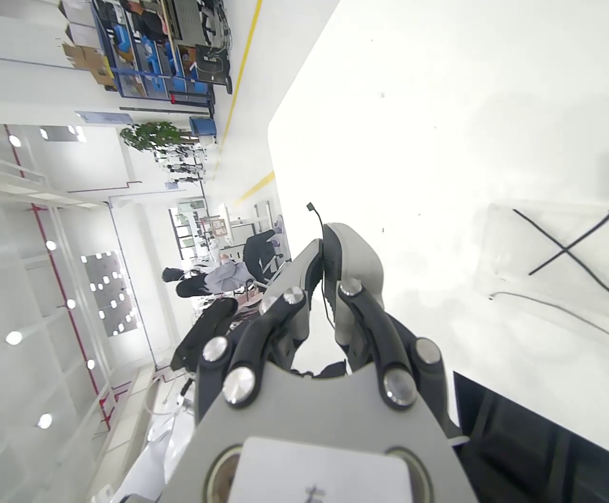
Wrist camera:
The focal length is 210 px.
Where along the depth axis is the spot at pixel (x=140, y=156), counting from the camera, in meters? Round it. 5.32 m
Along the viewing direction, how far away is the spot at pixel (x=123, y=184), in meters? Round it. 5.32 m
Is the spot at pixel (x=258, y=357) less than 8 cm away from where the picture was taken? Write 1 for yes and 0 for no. 1
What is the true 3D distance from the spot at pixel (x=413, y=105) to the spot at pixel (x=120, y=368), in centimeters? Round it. 808 cm
